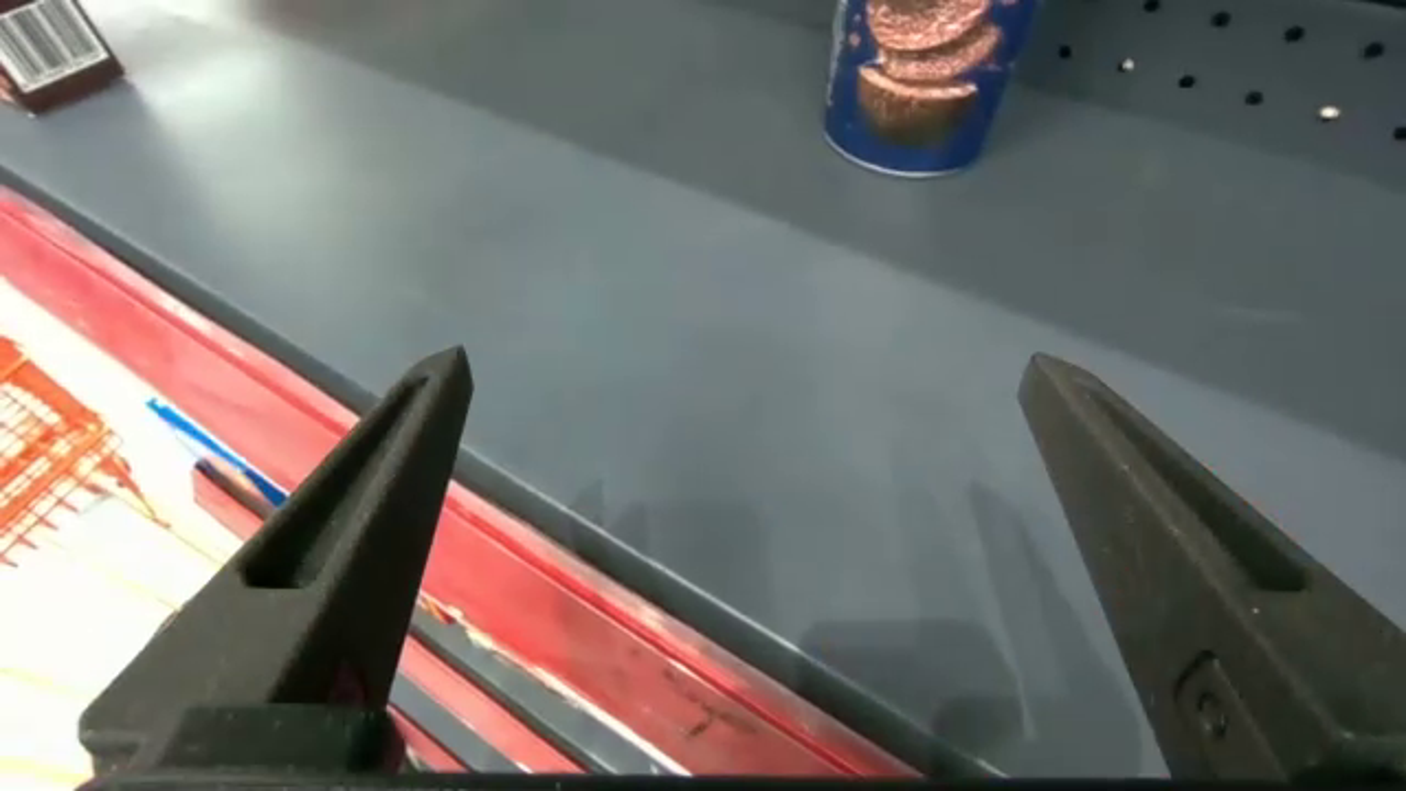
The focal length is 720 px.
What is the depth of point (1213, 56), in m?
0.33
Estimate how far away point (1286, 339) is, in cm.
24.9
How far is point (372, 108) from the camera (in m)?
0.35
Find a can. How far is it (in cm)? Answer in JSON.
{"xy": [925, 53], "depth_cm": 27.3}
